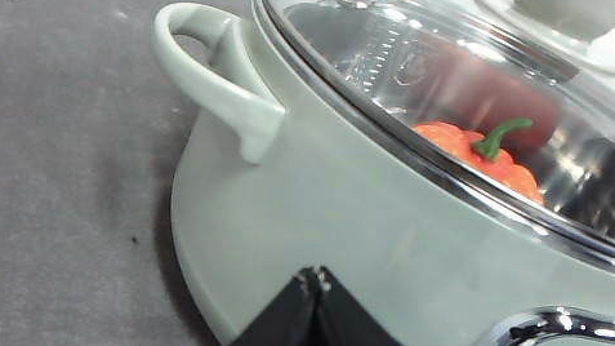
Suppose the lens is sharp at the distance of the steamer at [317, 233]. Is the pumpkin at [478, 149] blurry from being behind the focus or in front of the focus? -> behind the focus
Is the x-value of the steamer at [317, 233] larger than that of the pumpkin at [478, 149] in the image? -> no
When rendering a z-buffer whose values increase with distance from the camera, which has the smaller value, the steamer at [317, 233] or the pumpkin at [478, 149]? -> the steamer
To avoid crossing, the arm entering from the image's right edge should take which object, the pumpkin at [478, 149] or the steamer at [317, 233]? -> the pumpkin
